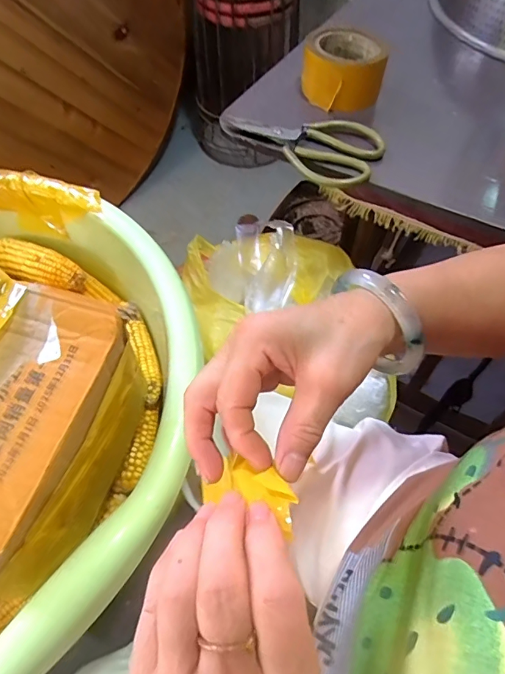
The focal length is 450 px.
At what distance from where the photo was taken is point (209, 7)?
126.5 cm

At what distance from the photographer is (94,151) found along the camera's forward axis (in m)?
1.313

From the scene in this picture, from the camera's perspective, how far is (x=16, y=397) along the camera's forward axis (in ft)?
1.126

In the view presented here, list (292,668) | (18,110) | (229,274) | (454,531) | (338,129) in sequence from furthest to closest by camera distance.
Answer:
(18,110), (229,274), (338,129), (454,531), (292,668)

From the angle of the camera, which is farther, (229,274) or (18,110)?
(18,110)

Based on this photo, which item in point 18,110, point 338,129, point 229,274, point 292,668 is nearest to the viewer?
point 292,668

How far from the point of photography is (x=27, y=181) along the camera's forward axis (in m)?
0.555

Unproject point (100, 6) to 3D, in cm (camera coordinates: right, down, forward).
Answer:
(-40.2, -87.6, 119.9)

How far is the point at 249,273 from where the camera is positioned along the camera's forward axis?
67.2 cm

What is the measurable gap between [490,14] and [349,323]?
0.714m

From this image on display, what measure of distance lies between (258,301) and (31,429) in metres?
0.367

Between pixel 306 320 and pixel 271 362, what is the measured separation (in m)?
0.029

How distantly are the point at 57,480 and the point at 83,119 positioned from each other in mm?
1211

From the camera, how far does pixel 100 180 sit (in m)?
1.373

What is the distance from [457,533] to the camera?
0.211 m

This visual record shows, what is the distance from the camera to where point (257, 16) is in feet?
4.148

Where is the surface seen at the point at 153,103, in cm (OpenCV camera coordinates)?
(-31.3, -73.6, 142.7)

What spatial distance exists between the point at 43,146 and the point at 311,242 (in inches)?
36.08

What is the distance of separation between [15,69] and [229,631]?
1298mm

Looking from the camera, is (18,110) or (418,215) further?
(18,110)

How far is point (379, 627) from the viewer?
0.808ft

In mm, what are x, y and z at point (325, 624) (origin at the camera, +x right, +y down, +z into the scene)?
(51, 200, 316)

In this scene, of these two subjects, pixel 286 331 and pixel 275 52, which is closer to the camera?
pixel 286 331
